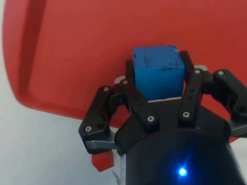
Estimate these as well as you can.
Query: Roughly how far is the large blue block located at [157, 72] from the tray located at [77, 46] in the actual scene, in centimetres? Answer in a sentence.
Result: A string stretched from the large blue block located at [157, 72] to the tray located at [77, 46] would measure 13.9 centimetres.
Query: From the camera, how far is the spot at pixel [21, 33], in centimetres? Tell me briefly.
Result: The spot at pixel [21, 33] sits 26.0 centimetres from the camera.
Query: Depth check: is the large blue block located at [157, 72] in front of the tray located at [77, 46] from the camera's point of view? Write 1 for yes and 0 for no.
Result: 1
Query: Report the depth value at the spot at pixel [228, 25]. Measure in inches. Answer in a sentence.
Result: The spot at pixel [228, 25] lies at roughly 12.0 inches from the camera.
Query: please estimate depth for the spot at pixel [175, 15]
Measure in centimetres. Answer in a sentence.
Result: From the viewpoint of this photo, the spot at pixel [175, 15] is 29.2 centimetres away.
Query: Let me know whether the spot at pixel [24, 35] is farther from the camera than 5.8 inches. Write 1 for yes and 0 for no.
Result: 1
